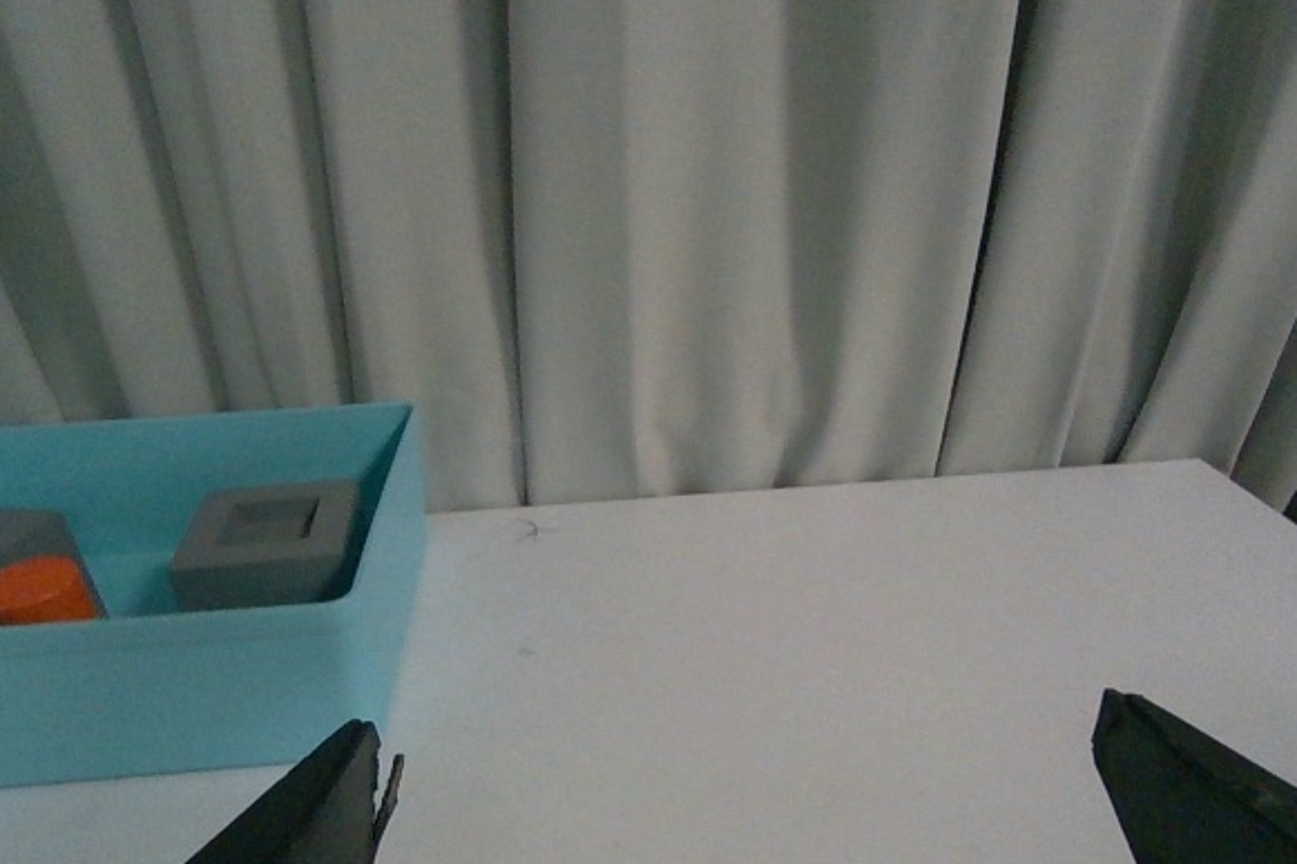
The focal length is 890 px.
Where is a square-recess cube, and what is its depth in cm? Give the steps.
Pixel: (264, 545)
Opposite edges: (177, 552), (351, 539)
Size in the image = √((351 − 177)² + (552 − 539)²) = 174 px
True size ≈ 9.2 cm
Depth = focal length × true size / size in the image = 890 × 9.2 / 174 = 47.1 cm
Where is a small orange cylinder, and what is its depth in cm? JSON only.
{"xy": [32, 590], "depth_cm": 45.8}
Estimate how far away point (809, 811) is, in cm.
43.2
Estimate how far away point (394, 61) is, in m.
0.52
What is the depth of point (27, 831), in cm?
42.7
